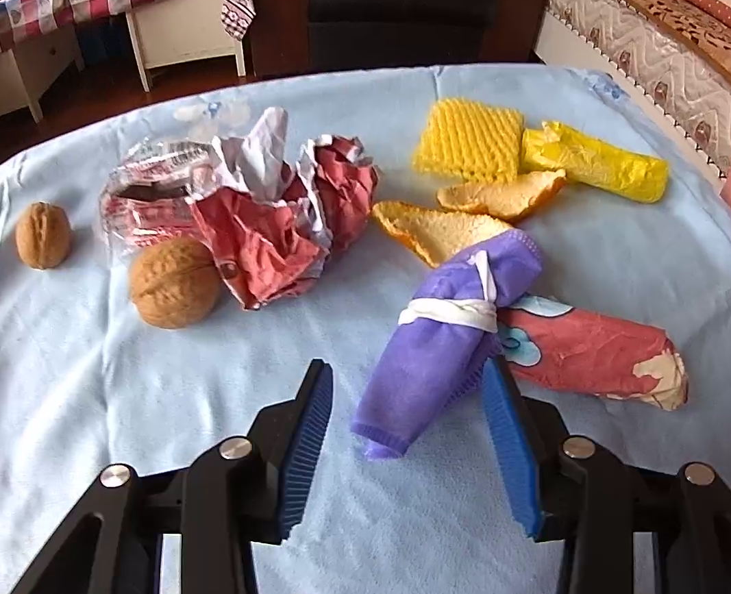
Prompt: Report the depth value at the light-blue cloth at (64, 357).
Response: About 15.6 cm from the camera.

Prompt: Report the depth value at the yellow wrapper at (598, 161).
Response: About 19.6 cm from the camera.

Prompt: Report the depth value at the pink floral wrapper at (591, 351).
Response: About 14.0 cm from the camera.

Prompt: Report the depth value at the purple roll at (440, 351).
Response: About 13.4 cm from the camera.

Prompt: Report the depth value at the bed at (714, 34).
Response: About 50.4 cm from the camera.

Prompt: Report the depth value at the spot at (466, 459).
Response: About 14.1 cm from the camera.

